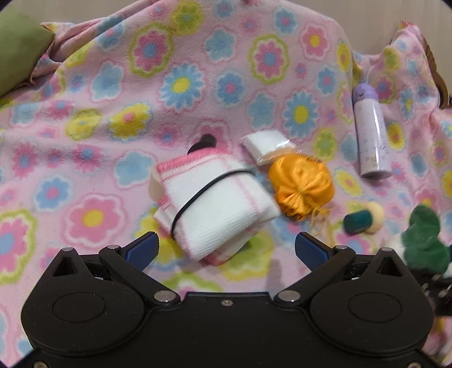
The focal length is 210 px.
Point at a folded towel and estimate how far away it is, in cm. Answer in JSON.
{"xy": [217, 204], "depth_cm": 13.4}
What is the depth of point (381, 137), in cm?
29.3
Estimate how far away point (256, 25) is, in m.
0.249
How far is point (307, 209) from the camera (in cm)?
20.5
